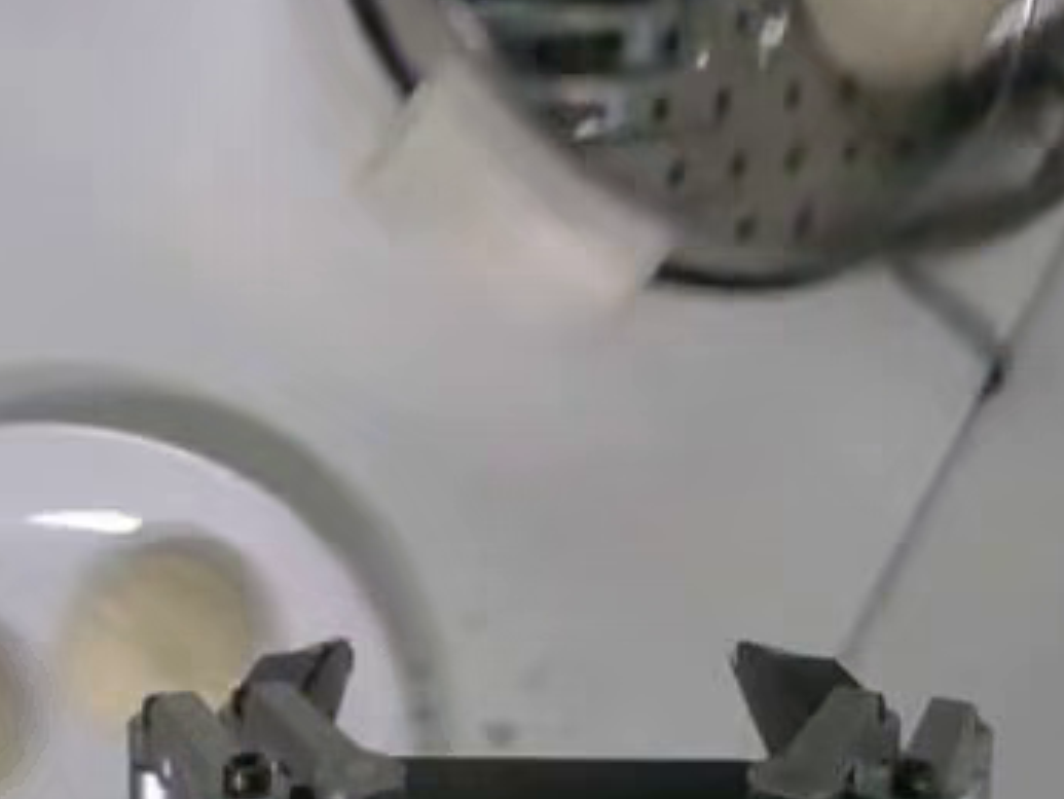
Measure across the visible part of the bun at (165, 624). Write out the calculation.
Actual size ≈ 8.0 cm
Edges: (58, 658), (258, 595)
Size in pixels = sqrt((258 - 58)^2 + (658 - 595)^2) = 210 px
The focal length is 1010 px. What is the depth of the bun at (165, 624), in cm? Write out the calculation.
Distance from the camera = focal length * actual size / size in pixels = 1010 * 8.0 / 210 = 38.5 cm
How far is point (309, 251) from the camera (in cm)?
42.9
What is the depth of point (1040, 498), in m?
0.48
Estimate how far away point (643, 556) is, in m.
0.47
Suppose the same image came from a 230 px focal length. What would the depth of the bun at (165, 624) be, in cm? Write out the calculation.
Distance from the camera = focal length * actual size / size in pixels = 230 * 8.0 / 210 = 8.8 cm
